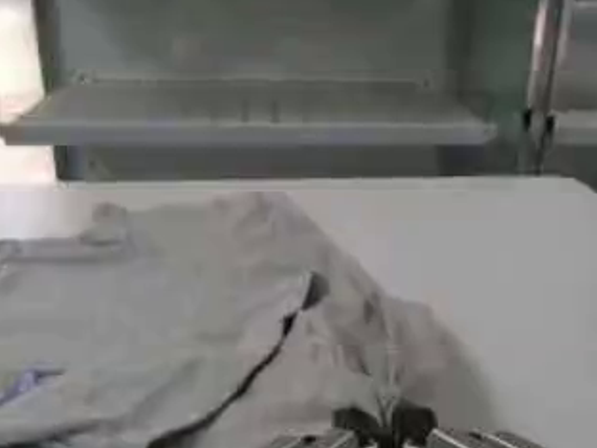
the spot at pixel <253, 4> depth value ... 148.9 cm
the cloth near <366, 347> depth value ... 33.7 cm
the spot at pixel <199, 391> depth value ... 30.9 cm
the spot at pixel <559, 276> depth value ... 45.8 cm
